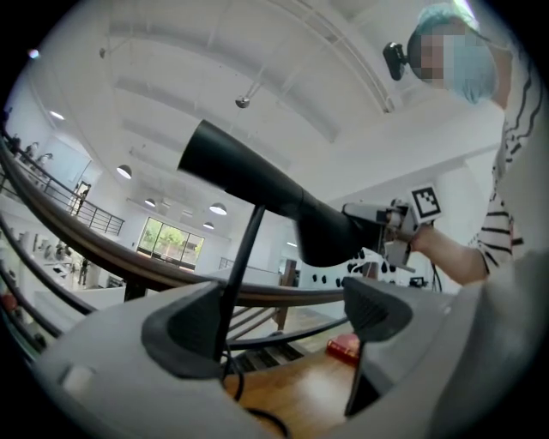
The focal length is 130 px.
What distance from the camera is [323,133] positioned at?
2.436 metres

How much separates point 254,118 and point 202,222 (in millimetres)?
5868

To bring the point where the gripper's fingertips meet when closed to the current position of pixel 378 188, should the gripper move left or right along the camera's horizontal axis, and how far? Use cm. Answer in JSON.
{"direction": "right", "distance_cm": 146.9}

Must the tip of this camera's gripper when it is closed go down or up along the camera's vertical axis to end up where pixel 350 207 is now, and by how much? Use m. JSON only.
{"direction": "up", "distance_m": 0.072}

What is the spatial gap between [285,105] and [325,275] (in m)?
4.606

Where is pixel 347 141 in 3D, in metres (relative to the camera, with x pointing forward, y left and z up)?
(2.357, -1.439, 1.642)

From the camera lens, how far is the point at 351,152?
220.0 centimetres

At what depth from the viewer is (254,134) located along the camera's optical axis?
9.713 feet

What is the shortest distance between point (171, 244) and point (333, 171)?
7745mm

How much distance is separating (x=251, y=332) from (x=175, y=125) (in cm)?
529.3

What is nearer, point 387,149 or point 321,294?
point 321,294

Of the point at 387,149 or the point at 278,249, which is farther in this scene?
the point at 278,249

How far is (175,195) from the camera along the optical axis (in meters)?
5.391

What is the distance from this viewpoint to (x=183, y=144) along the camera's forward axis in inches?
128.88

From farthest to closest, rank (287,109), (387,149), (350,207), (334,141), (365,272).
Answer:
(334,141) → (287,109) → (387,149) → (365,272) → (350,207)

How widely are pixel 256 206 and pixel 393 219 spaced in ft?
0.790

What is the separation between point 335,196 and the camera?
217.7 centimetres

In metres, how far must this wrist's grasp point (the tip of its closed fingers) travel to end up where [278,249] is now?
3.793

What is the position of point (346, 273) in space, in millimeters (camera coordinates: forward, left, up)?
(3269, -1881, -1610)

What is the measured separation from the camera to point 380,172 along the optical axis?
158.5cm

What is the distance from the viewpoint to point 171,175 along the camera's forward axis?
4196 millimetres

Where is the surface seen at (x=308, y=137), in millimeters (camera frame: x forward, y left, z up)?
(2760, -659, 1904)

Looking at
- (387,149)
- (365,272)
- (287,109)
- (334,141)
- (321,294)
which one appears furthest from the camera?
(334,141)

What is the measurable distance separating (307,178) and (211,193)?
4.239 metres

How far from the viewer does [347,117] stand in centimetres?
203.6

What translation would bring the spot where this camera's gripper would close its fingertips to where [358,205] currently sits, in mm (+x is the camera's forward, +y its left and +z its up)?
(114, -141, 76)

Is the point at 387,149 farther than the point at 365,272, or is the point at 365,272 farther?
the point at 387,149
